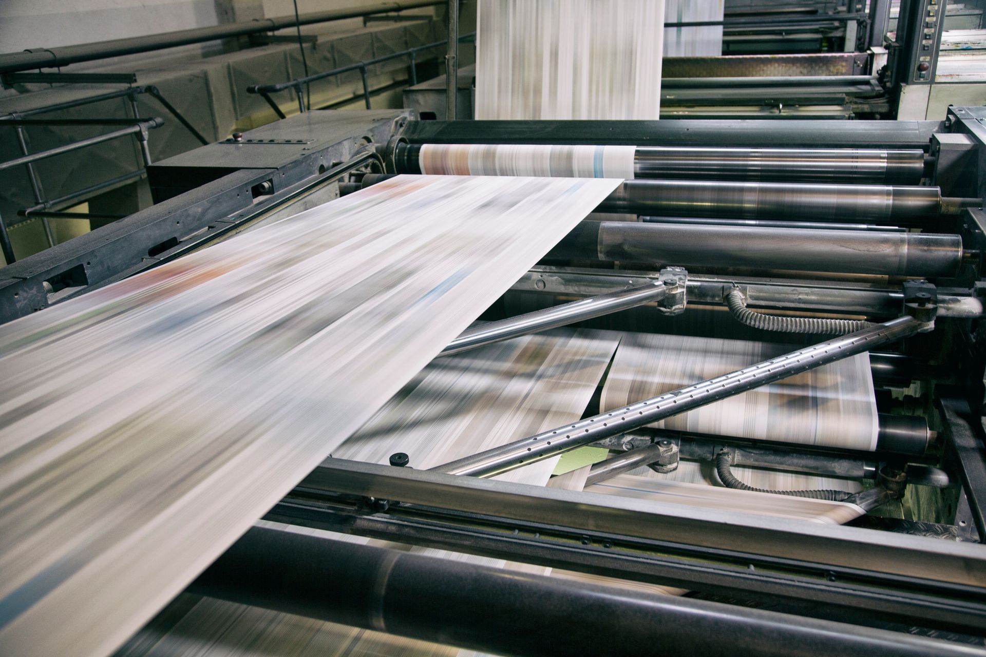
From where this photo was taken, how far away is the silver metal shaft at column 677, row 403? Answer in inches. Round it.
~78 in.
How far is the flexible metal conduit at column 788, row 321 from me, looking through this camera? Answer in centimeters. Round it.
~224 cm.
